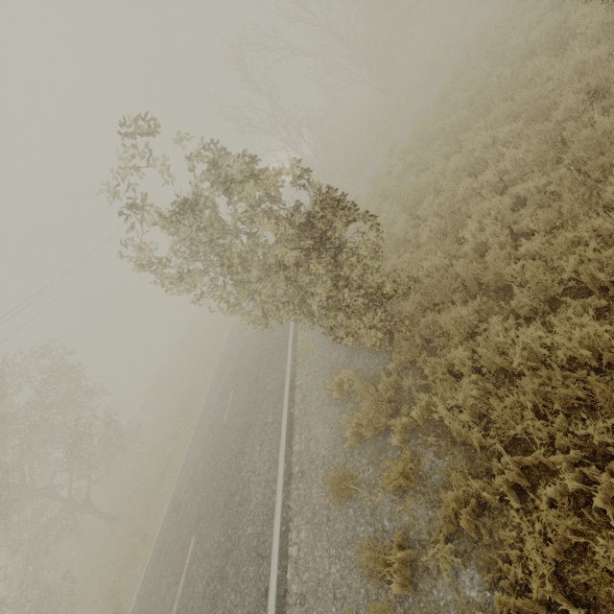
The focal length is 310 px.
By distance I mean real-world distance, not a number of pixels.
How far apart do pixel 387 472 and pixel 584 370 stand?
279 centimetres

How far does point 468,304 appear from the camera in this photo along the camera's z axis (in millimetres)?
5527

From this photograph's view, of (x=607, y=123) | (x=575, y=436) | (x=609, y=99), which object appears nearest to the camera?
(x=575, y=436)

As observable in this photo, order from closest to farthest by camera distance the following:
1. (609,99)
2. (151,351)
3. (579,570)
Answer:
(579,570) < (609,99) < (151,351)

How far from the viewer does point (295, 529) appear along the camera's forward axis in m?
5.69

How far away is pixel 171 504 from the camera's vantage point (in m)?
11.1

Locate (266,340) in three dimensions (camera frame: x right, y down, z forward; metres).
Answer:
(-1.67, 1.36, 12.58)

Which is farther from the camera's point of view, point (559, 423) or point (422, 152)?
point (422, 152)

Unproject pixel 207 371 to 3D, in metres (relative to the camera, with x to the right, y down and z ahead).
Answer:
(-6.09, 3.97, 18.84)

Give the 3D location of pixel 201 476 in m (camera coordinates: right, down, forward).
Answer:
(-3.42, 5.51, 9.98)

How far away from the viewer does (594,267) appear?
12.9 feet

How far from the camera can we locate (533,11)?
9766 mm

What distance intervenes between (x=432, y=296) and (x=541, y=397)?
2.54 m

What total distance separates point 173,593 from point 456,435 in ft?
26.3

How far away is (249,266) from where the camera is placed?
309 inches

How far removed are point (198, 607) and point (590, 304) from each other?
351 inches

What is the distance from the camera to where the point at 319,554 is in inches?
197

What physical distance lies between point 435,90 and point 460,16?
7038mm

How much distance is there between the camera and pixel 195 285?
27.4 feet

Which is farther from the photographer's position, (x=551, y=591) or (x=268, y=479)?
(x=268, y=479)

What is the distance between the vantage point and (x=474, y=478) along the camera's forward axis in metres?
3.93

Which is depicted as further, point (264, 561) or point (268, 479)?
point (268, 479)
